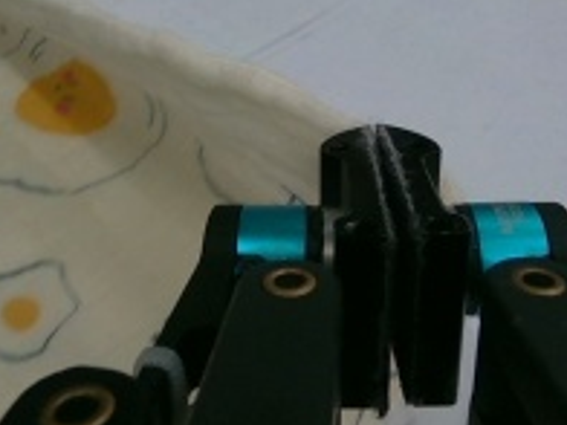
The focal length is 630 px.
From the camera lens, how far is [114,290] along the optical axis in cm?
18.5

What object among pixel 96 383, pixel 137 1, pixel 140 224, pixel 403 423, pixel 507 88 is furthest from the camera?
pixel 137 1

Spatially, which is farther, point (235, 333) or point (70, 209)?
point (70, 209)

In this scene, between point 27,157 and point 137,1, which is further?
point 137,1

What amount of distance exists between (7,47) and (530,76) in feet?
0.669

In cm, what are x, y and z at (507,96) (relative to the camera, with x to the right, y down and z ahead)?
(8.7, -4.5, 23.7)

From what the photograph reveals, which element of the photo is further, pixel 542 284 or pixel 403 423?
pixel 403 423

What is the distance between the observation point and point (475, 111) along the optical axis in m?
0.232

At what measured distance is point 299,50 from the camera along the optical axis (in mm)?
247

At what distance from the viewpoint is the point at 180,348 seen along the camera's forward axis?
0.073m

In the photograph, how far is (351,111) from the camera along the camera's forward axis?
229mm

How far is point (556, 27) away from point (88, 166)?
0.202m

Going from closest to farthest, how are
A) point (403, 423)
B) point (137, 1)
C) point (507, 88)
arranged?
1. point (403, 423)
2. point (507, 88)
3. point (137, 1)

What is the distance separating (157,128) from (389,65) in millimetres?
95

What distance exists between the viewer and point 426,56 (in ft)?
0.817

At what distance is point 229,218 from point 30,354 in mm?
112

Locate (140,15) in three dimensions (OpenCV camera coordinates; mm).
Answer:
(-59, -81, 255)

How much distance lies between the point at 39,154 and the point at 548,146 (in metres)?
0.178

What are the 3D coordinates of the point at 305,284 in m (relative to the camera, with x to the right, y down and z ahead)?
(0.002, 0.008, 0.070)

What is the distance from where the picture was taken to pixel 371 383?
82 millimetres

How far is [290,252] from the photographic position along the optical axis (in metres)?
0.083

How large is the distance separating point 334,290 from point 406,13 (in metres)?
0.222

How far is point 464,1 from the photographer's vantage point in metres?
0.271
